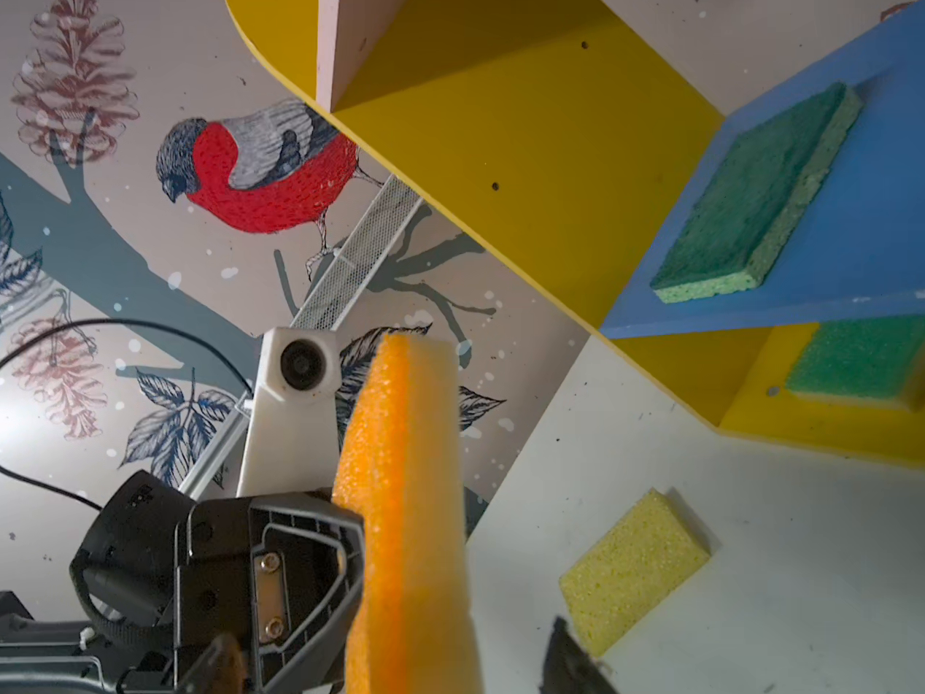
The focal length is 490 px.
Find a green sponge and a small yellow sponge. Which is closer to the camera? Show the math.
Green sponge: pixel (775, 167), depth ≈ 26.9 cm
Small yellow sponge: pixel (649, 553), depth ≈ 39.0 cm
Compare the depths: 26.9 < 39.0
Closer: green sponge
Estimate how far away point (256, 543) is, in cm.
19.0
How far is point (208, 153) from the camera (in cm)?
71.1
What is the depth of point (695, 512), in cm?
39.4
